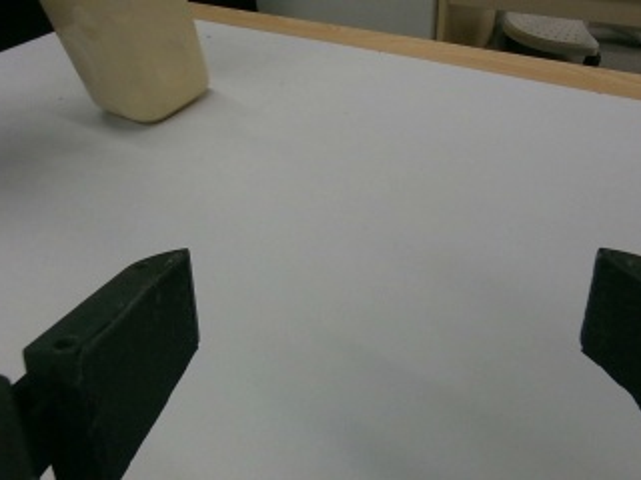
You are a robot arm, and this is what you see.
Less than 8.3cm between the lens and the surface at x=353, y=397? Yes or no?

no

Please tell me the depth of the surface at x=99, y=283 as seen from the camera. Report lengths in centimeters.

24.3

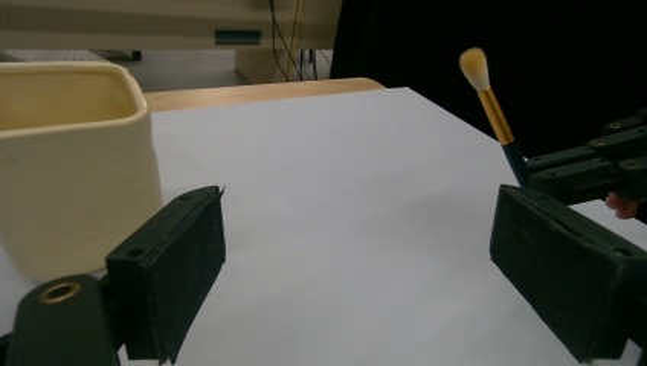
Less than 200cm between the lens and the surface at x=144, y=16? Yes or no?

yes

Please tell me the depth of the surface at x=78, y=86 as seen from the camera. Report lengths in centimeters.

20.8

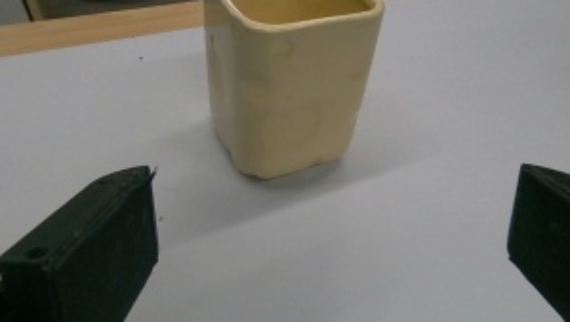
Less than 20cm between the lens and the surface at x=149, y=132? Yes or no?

no

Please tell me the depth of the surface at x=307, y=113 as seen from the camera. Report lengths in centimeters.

23.2

